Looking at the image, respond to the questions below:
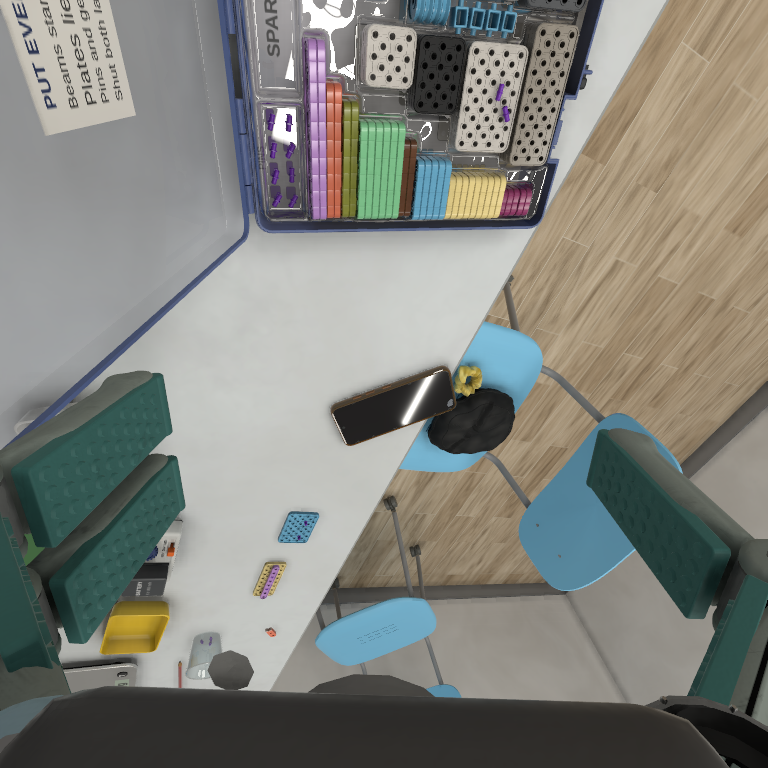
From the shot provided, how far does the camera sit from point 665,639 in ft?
7.811

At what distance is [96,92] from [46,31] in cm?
3.2

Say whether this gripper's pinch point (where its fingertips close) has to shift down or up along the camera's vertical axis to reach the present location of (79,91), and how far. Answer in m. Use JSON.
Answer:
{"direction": "up", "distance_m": 0.159}

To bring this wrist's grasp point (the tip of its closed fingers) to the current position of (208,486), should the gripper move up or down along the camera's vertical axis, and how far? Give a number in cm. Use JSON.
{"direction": "down", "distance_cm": 12.5}

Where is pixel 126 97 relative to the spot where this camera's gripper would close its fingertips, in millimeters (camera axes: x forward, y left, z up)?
(116, 141, 176)

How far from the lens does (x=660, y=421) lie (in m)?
2.146

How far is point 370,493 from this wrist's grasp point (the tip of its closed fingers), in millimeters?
620

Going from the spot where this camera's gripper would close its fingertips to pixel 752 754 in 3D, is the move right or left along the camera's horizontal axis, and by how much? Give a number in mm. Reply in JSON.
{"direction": "right", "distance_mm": 33}

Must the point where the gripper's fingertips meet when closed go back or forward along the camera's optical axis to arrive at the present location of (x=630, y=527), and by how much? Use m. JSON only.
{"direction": "back", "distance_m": 0.022}

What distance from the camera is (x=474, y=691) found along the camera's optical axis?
87.67 inches

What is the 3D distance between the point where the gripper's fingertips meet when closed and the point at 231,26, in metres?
0.329

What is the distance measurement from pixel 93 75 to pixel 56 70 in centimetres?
2.4

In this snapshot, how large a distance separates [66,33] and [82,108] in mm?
29

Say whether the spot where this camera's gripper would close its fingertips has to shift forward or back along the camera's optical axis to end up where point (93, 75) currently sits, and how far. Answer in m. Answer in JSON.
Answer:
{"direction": "forward", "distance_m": 0.091}

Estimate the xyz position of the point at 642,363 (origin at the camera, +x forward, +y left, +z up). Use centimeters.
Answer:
(185.5, -106.3, 8.4)

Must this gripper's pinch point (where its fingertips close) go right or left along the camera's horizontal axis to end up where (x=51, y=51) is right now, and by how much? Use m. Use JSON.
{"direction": "left", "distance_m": 0.146}

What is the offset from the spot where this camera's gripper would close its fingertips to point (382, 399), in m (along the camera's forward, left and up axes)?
(0.466, 0.002, -0.002)

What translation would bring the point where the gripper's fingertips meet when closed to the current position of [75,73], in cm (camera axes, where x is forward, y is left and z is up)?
(8.1, 14.5, 16.5)

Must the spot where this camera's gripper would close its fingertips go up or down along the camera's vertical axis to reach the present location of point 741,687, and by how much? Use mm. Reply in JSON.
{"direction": "down", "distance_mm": 21}

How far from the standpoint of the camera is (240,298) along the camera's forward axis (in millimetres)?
474
